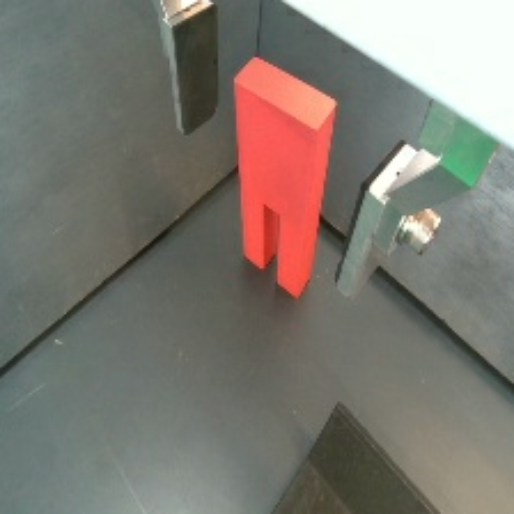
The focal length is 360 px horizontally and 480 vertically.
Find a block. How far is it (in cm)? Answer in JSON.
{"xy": [285, 127], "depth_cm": 22.7}
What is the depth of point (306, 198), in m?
0.251
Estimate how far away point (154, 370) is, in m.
0.300
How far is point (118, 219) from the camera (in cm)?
33.6
